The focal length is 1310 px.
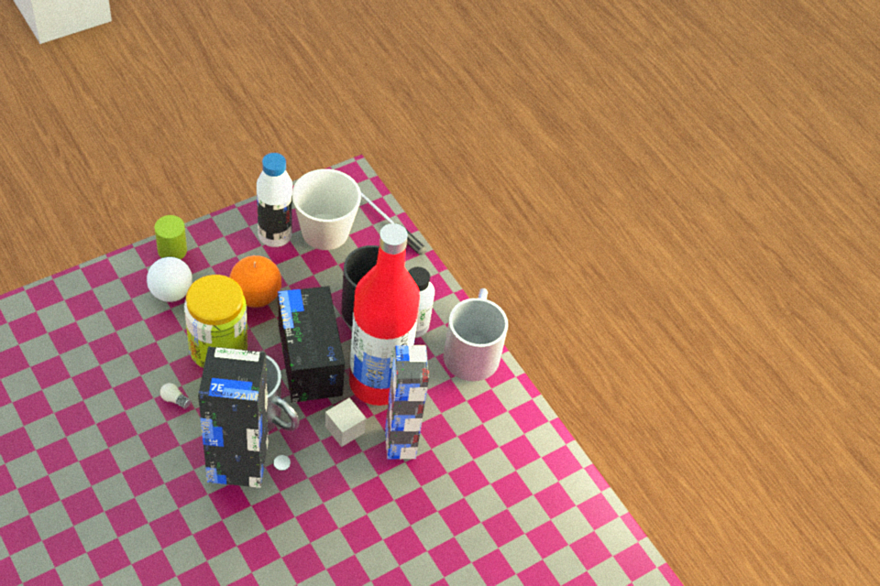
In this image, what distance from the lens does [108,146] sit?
104.94 inches

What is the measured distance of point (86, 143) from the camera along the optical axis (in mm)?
2666

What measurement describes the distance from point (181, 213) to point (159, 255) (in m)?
0.831

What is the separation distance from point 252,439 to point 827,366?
1399 millimetres

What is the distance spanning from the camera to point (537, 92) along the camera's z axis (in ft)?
9.422

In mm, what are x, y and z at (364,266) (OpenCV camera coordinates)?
(-100, -34, 1727)

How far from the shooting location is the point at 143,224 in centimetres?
255.7

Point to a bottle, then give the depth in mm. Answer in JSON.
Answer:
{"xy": [274, 201], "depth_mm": 1719}

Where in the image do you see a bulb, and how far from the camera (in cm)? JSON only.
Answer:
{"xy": [174, 396], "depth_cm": 162.2}

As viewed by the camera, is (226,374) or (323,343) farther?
(323,343)

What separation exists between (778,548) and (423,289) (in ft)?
3.191

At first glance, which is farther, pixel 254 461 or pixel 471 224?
pixel 471 224

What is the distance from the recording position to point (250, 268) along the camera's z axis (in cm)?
169.3

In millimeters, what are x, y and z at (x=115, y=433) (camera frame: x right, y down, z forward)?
(-397, 172, 1604)

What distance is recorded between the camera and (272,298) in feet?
5.613

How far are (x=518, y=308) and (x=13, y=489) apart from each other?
1191 mm

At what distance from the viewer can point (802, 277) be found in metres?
2.634

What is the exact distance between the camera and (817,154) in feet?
9.322

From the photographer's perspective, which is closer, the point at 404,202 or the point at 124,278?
the point at 124,278
